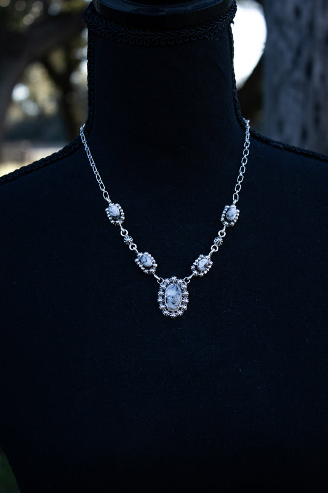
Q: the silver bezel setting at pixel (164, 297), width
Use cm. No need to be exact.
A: 2 cm
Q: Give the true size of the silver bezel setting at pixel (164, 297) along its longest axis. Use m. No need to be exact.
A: 0.03 m
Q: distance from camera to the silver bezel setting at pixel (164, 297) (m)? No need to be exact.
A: 0.63 m
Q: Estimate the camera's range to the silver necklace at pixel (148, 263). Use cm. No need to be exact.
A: 64 cm
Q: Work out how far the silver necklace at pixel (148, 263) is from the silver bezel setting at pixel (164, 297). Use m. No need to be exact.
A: 0.03 m
